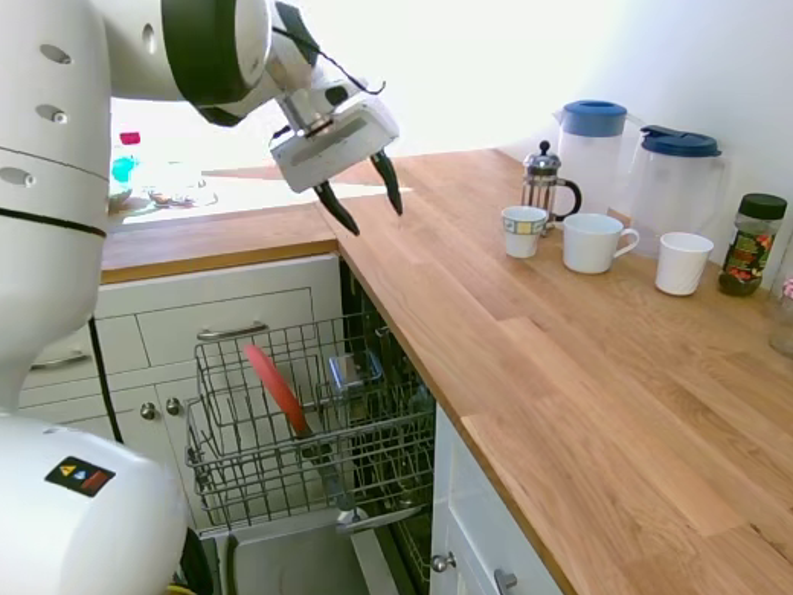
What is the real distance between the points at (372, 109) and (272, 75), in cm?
14.7
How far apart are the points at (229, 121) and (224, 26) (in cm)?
44.0
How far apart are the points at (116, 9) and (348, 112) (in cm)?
50.9
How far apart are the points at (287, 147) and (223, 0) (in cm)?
55.6
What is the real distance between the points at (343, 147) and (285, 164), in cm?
10.4
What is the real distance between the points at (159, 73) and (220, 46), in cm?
4.5
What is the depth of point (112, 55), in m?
0.358
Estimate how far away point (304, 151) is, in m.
0.887
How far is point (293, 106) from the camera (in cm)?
82.2
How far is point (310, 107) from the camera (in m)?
0.819
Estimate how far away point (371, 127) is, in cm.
83.2
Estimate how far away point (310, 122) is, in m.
0.830
